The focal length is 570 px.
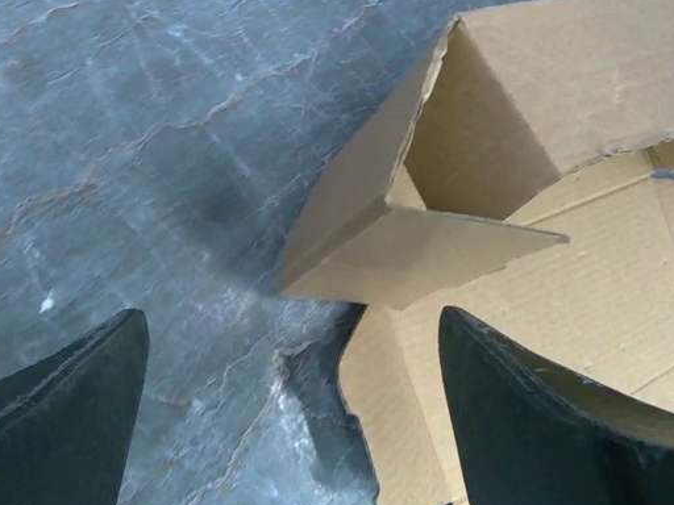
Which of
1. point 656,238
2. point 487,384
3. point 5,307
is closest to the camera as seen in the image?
point 487,384

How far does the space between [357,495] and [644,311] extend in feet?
0.555

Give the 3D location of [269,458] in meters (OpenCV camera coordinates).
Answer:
(-0.024, 0.072, 0.198)

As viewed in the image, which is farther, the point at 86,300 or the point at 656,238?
the point at 656,238

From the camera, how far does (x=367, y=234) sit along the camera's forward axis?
0.460ft

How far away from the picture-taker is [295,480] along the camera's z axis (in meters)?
0.201

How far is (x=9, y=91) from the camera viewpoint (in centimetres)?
17.6

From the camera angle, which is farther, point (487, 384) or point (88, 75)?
point (88, 75)

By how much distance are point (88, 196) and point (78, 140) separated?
19 mm

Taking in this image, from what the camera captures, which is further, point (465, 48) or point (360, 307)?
point (360, 307)

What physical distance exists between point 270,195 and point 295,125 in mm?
30

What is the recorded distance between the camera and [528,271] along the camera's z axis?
10.08 inches

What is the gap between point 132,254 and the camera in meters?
0.186

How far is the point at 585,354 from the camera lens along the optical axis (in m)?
0.263

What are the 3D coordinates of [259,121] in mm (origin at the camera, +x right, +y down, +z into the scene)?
(-29, -49, 212)

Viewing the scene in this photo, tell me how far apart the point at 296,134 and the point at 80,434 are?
0.145 meters

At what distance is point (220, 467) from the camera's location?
190mm

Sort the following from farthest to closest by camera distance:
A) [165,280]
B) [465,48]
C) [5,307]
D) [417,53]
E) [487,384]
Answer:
[417,53]
[165,280]
[5,307]
[465,48]
[487,384]

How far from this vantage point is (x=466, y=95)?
14.5 cm

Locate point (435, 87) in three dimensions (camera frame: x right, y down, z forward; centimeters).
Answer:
(2.6, -4.4, 15.2)

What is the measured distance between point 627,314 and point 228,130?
0.204 meters

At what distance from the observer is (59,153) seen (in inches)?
7.08

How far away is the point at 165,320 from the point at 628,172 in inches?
9.26
